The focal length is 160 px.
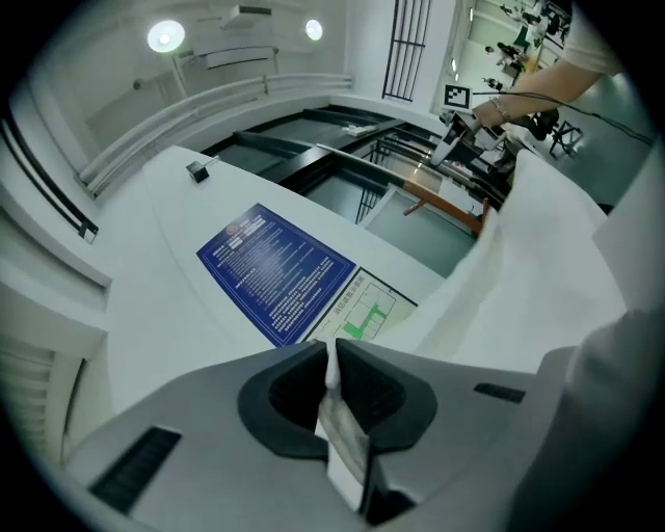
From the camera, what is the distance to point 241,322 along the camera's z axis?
0.364 m

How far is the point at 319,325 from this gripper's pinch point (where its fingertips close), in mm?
281

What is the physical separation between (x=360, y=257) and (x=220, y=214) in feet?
1.862

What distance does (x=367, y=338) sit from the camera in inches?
14.10

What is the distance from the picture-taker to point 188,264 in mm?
439

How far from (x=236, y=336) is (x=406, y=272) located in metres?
0.511

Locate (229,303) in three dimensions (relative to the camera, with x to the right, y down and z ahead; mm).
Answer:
(-280, 112, 384)

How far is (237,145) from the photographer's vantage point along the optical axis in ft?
6.517

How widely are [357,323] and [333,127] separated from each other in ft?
11.035

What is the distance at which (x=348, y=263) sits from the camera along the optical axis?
456mm

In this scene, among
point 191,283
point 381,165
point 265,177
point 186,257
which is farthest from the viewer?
point 381,165

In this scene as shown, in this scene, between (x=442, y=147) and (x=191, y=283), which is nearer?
(x=442, y=147)

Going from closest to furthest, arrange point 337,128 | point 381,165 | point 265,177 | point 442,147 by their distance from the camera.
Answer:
1. point 442,147
2. point 265,177
3. point 381,165
4. point 337,128

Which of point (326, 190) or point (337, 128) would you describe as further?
point (337, 128)

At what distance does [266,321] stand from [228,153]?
9.025 ft

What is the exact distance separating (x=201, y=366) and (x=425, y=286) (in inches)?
26.68

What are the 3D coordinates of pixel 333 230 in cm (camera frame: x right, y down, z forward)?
(0.8, -11.1, 51.8)

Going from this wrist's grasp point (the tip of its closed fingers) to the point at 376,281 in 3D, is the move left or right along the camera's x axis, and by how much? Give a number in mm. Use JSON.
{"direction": "right", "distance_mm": 122}

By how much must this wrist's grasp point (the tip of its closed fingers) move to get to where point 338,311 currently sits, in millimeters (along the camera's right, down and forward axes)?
(11, 68, 280)

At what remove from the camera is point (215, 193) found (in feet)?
2.024

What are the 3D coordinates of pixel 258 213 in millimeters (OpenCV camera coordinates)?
(-271, -187, 545)

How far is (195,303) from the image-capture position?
1.246 ft

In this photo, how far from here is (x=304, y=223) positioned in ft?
1.724

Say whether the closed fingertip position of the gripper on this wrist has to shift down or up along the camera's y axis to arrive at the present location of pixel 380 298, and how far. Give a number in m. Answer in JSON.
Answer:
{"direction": "down", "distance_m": 0.042}

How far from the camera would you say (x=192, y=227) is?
519 millimetres

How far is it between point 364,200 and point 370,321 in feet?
3.695

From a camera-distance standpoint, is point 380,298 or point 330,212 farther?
point 330,212
